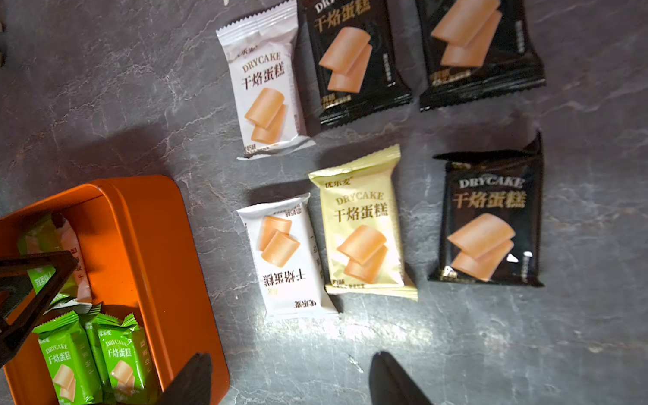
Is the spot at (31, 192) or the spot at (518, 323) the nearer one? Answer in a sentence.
Comparing how far the spot at (31, 192) and the spot at (518, 323) are from the camera, the nearer is the spot at (518, 323).

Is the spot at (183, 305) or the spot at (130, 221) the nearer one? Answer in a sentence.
Comparing how far the spot at (183, 305) and the spot at (130, 221) are from the camera, the nearer is the spot at (130, 221).

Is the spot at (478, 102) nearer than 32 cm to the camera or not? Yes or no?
Yes

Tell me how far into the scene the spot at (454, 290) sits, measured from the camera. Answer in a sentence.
The camera is separated from the spot at (454, 290) by 19 cm.

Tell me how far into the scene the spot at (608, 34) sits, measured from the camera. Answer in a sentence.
Seen from the camera, the spot at (608, 34) lies at a depth of 16 cm.

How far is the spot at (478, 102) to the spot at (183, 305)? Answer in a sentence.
Measured in 3D, the distance from the spot at (478, 102) to the spot at (183, 305) is 23 cm.

